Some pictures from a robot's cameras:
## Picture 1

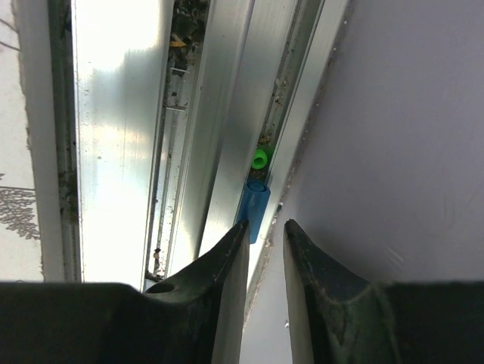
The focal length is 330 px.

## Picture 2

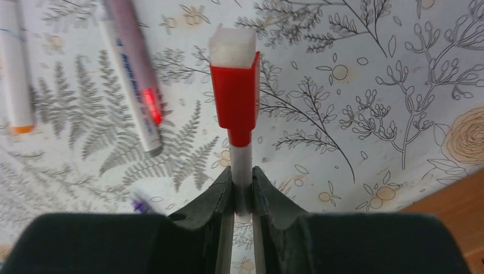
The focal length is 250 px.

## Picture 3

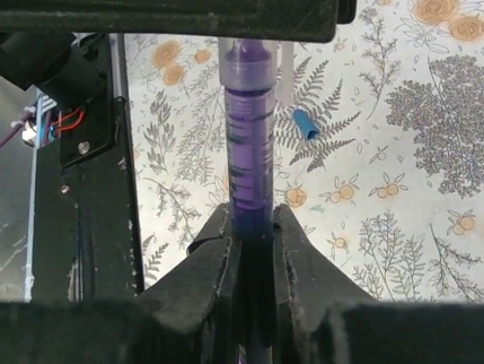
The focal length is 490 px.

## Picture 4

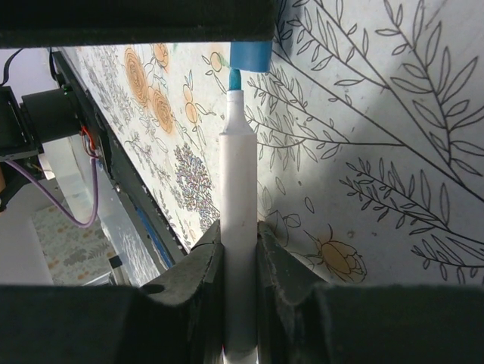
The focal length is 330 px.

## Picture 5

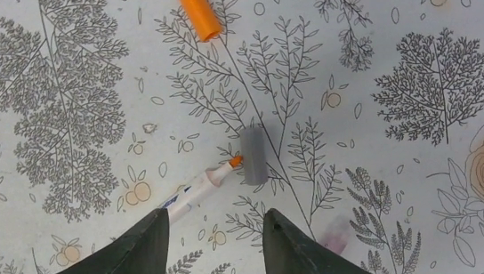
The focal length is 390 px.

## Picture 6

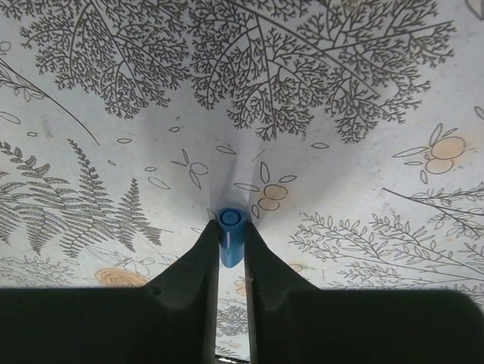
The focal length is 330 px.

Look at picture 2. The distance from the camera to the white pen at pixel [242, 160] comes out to 4.0 in.
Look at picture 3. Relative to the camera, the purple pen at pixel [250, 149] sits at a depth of 3.9 in.
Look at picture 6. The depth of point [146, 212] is 5.9 in.
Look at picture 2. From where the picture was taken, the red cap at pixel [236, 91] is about 3.0 in away.
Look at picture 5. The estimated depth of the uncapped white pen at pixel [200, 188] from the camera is 8.5 in.
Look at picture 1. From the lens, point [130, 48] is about 3.2 in away.
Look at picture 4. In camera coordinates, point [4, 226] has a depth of 89.2 in.
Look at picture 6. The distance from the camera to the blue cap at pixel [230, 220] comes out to 5.7 in.
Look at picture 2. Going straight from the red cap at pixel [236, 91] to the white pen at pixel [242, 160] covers 1.4 in.
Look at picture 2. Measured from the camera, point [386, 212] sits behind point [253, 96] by 4.3 in.
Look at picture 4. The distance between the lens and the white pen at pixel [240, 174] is 4.1 in.
